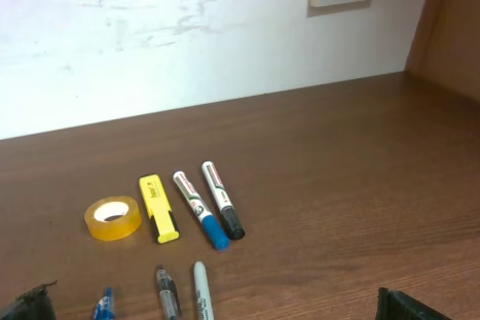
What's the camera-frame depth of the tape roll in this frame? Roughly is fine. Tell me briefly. About 37 centimeters.
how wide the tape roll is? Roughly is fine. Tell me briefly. Something like 6 centimeters.
